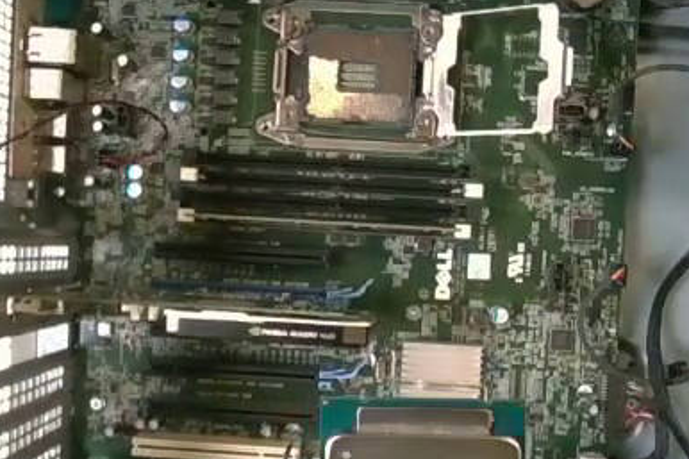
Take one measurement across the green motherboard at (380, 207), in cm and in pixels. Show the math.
Actual span ~ 28.7 cm
Edges: (76, 195), (622, 217)
Span in pixels = sqrt((622 - 76)**2 + (217 - 195)**2) = 546 px
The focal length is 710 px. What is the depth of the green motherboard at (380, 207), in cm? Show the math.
Distance = focal length * actual span / span in pixels = 710 * 28.7 / 546 = 37.3 cm
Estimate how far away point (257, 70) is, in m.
0.367
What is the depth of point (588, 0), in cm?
35.9
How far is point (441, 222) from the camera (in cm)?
36.7
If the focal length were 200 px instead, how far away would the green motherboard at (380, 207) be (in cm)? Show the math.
Distance = focal length * actual span / span in pixels = 200 * 28.7 / 546 = 10.5 cm
